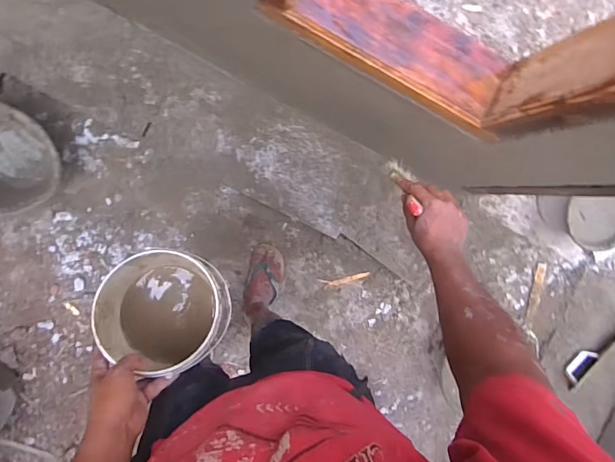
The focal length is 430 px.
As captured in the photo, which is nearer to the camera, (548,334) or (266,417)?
(266,417)

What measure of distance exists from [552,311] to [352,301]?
718mm

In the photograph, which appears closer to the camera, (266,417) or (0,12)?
(266,417)

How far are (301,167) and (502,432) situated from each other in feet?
3.463

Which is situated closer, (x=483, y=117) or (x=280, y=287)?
(x=483, y=117)

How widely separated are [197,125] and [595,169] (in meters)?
1.000

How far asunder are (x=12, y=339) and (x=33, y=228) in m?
0.339

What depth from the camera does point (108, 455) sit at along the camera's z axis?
1.678 ft

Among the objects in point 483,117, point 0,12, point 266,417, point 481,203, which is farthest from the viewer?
point 481,203

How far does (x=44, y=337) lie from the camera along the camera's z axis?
1332 millimetres

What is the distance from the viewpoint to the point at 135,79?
48.32 inches

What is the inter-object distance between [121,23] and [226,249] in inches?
27.98

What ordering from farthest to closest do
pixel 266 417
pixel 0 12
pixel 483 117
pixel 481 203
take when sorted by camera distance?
pixel 481 203 > pixel 0 12 > pixel 483 117 > pixel 266 417

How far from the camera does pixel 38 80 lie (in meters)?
1.182

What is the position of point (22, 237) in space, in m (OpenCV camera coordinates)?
(-0.840, 0.017, 1.290)

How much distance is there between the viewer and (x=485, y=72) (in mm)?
773

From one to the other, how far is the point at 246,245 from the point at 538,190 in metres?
0.846

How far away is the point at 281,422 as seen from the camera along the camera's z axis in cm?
44.3

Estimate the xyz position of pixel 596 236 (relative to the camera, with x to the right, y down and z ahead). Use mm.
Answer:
(873, 16, 1302)

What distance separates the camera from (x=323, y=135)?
51.41 inches

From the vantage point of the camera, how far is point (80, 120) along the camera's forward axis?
123.5 cm

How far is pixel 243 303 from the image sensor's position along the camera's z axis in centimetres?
140.9

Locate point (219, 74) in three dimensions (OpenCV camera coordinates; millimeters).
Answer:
(-257, -455, 1251)
